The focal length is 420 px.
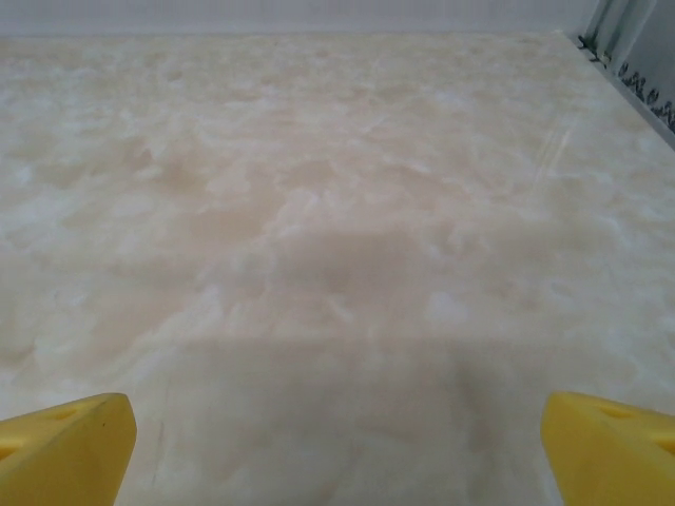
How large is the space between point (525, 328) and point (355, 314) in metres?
0.080

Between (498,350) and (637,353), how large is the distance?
6.3 cm

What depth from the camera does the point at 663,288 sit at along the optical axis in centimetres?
21.0

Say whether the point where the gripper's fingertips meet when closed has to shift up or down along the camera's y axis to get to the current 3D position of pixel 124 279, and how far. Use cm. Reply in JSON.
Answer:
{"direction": "up", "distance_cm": 2.4}

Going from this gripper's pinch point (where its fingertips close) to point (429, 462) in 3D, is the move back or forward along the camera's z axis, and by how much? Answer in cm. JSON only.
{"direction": "forward", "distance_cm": 6.3}

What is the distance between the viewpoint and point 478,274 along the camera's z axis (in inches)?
8.45

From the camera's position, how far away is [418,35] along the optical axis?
1.340 feet

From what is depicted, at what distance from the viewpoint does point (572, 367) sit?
0.181 metres

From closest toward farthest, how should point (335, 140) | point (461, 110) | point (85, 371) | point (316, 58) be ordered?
point (85, 371) < point (335, 140) < point (461, 110) < point (316, 58)

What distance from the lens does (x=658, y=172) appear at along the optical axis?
271 mm

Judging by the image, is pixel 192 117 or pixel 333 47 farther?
pixel 333 47

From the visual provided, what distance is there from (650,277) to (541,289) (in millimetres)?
60

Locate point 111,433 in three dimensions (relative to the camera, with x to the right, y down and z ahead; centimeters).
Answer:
(-4.7, 3.6, 8.5)

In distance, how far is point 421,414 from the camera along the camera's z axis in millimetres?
168

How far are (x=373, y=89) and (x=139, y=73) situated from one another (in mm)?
202

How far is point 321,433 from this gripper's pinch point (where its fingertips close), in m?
0.078

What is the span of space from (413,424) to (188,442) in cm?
8.9

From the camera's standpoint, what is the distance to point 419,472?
0.504 feet

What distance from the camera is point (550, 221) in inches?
9.46

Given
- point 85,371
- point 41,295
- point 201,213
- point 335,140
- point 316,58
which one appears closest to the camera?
point 85,371

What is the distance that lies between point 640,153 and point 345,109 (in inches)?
8.32

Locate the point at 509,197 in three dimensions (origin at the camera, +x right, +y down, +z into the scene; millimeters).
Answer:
(106, -37, 254)

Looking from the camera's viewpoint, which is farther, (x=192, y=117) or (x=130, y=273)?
(x=192, y=117)

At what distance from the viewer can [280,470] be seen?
154 mm

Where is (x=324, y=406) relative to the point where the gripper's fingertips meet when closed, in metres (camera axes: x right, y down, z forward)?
(-0.006, 0.026, 0.077)

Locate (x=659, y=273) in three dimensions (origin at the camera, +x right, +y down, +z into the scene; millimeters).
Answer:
(169, 8, 216)
